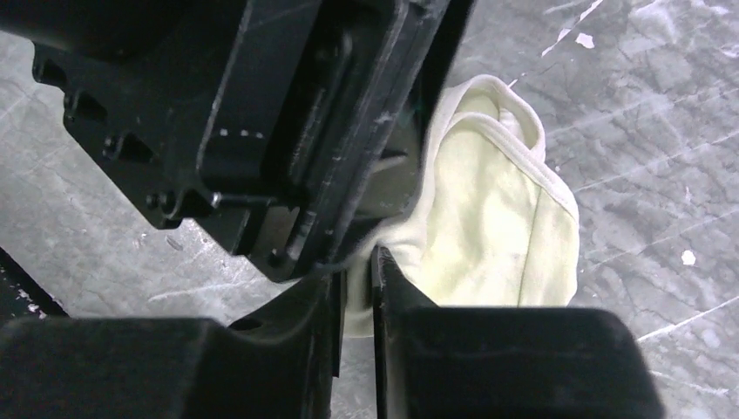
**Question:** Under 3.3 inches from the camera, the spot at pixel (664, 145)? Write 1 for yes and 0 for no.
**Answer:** 0

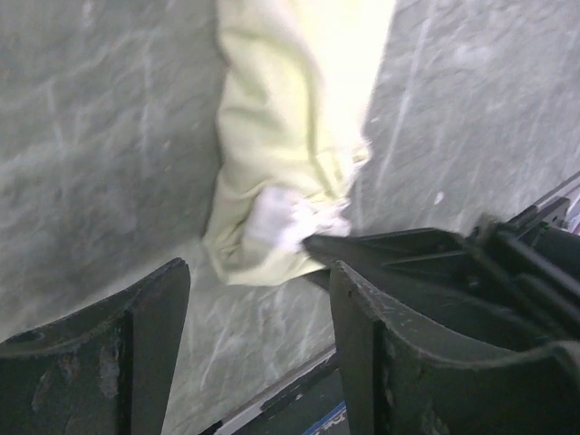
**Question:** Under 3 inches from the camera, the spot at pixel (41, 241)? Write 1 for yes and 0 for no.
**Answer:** 0

